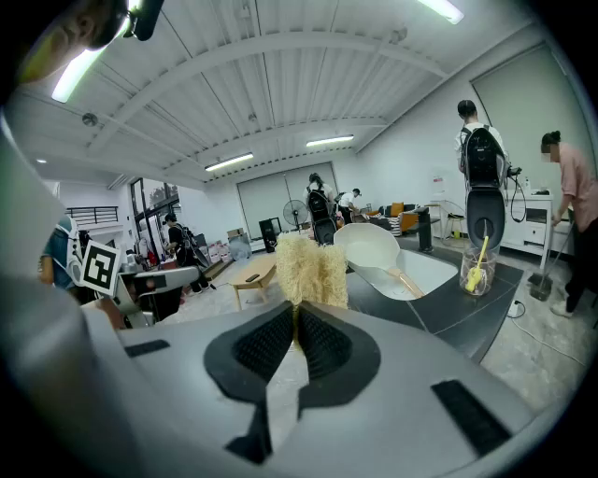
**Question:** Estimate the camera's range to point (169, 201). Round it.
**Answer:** 462 cm.

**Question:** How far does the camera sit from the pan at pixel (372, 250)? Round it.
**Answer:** 69 cm.

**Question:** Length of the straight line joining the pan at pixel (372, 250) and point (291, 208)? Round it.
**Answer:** 389 cm.

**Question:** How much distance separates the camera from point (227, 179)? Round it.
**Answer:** 460 cm.

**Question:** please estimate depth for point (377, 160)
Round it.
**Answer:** 374 cm.

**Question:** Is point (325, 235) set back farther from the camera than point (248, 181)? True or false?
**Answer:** False.

